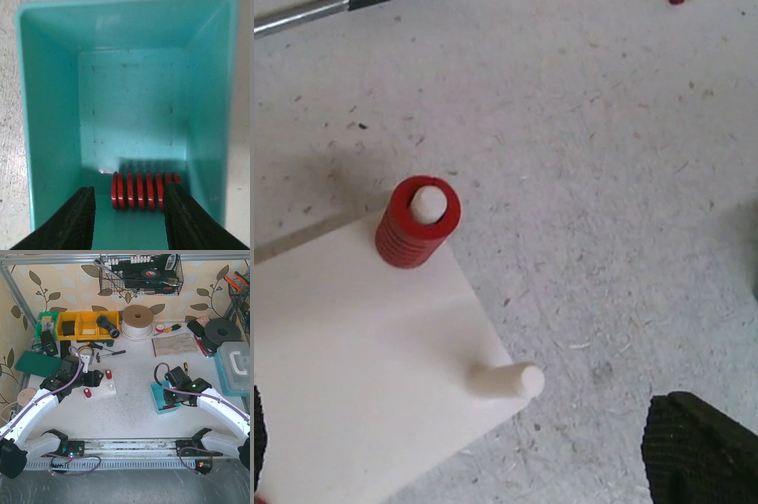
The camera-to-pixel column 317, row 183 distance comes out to 0.269 m.
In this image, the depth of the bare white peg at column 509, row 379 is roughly 0.212 m.
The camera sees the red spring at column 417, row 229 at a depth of 0.214 m.
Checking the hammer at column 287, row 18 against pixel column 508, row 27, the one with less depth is the hammer at column 287, row 18.
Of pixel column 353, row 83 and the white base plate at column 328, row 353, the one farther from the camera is pixel column 353, row 83.
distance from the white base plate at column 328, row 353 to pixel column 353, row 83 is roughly 0.153 m
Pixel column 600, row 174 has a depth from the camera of 0.334 m.
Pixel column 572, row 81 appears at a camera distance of 0.348 m.
